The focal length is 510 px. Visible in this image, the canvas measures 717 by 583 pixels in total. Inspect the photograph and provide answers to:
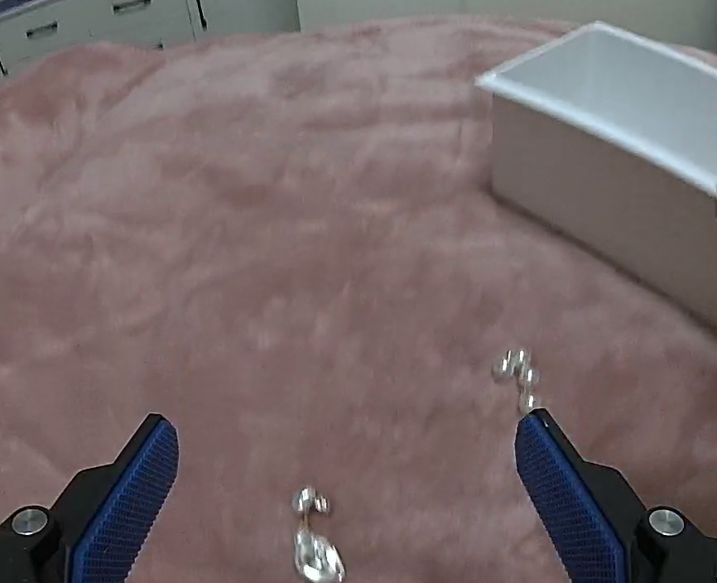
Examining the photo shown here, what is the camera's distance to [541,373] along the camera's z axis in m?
0.257

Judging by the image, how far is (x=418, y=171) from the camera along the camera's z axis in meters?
0.382

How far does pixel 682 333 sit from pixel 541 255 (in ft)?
0.347

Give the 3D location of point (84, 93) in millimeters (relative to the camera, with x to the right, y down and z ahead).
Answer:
(-323, -234, 508)

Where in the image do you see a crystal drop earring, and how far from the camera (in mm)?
[315,547], 201 mm

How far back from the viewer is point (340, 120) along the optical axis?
1.441 ft

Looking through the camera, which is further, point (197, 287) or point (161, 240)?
point (161, 240)

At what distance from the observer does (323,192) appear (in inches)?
14.51

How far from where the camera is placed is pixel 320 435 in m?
0.240

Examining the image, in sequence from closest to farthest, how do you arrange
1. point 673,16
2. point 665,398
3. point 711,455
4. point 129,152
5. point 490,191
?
1. point 711,455
2. point 665,398
3. point 490,191
4. point 129,152
5. point 673,16

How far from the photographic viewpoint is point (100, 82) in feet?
1.746

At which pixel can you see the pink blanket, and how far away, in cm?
(172, 253), 32.7 cm

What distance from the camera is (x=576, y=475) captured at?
87mm

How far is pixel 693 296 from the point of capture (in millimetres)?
266

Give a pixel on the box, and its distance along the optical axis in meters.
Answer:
(627, 179), 0.258 meters

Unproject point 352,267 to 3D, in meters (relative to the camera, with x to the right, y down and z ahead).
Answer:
(-0.004, -0.015, 0.315)

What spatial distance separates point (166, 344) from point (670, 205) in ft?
0.976

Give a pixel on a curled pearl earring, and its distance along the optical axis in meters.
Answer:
(517,378), 0.257 meters

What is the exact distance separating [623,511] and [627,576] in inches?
0.58

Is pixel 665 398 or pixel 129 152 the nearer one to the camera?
pixel 665 398

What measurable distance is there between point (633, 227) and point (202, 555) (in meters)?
0.295
